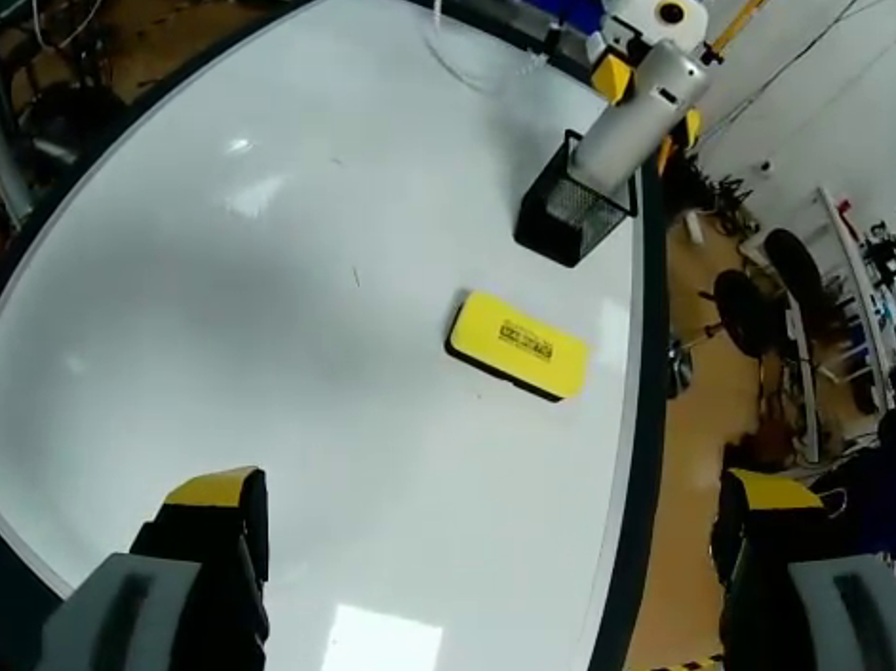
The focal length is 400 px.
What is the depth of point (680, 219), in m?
2.021
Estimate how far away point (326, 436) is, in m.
0.241
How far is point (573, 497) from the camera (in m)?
0.291
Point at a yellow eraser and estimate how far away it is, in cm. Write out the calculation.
Location: (503, 341)
Opposite edges: (455, 317), (583, 381)
Size in pixels = √((583 - 455)² + (381 - 317)²) = 143 px
True size ≈ 11.5 cm
Distance from the camera = focal length × true size / size in pixels = 400 × 11.5 / 143 = 32.2 cm
